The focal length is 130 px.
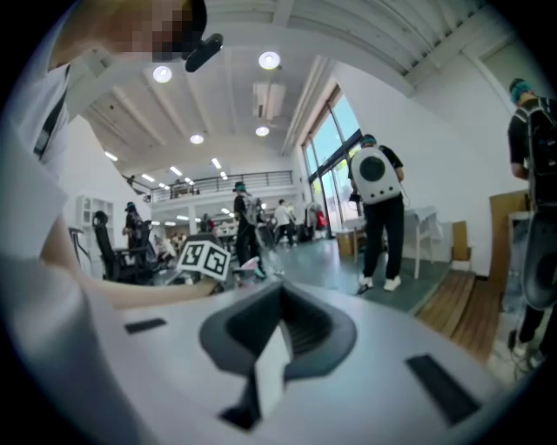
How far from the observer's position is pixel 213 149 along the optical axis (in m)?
5.487

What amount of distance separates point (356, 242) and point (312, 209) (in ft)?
9.040

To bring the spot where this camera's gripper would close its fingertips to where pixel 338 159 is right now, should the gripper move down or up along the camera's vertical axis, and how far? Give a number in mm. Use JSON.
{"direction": "up", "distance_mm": 1745}

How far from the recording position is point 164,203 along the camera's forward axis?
4.893 m

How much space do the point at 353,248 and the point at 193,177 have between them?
22.489 ft

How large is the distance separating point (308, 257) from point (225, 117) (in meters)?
6.442

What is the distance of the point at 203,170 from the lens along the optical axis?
5445 mm

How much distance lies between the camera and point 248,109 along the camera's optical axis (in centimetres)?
442.0

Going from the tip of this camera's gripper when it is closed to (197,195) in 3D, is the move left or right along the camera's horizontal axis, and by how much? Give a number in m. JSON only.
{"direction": "left", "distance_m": 3.908}

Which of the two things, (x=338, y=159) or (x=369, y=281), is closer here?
(x=369, y=281)

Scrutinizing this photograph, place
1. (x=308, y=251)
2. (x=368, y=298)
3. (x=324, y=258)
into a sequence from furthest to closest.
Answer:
(x=308, y=251), (x=324, y=258), (x=368, y=298)

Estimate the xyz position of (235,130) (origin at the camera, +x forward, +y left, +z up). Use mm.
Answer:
(5454, 2313, 4244)

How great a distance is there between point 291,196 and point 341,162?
3.438 m

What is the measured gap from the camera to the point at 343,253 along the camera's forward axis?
99.34 inches

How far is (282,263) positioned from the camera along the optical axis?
261.1 cm

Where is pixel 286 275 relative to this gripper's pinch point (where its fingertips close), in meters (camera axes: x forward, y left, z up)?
(1.845, -0.067, -0.850)

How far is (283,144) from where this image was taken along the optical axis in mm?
5864

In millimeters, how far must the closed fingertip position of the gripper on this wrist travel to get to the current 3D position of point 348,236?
2578

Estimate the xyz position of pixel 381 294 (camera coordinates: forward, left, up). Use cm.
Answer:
(93.1, -90.9, -70.6)

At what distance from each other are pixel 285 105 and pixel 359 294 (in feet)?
20.202

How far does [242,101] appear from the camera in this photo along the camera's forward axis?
3959 mm

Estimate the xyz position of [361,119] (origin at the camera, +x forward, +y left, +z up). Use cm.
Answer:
(204.3, -160.2, 200.9)

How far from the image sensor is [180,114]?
12.442 ft

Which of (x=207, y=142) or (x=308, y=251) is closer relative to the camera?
(x=308, y=251)

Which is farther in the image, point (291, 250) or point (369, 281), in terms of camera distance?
point (291, 250)

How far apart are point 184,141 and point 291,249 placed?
7.221m

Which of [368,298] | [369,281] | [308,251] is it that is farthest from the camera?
[308,251]
